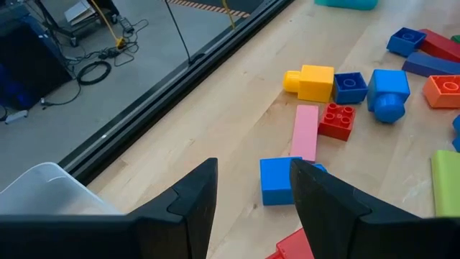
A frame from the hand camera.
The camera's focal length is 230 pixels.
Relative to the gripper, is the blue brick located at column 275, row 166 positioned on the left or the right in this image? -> right
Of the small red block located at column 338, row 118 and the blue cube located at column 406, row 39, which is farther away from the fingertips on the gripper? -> blue cube
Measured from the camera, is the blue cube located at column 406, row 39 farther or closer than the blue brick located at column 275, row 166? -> farther
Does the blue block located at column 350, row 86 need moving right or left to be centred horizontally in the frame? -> left
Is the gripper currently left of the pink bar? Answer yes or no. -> Yes
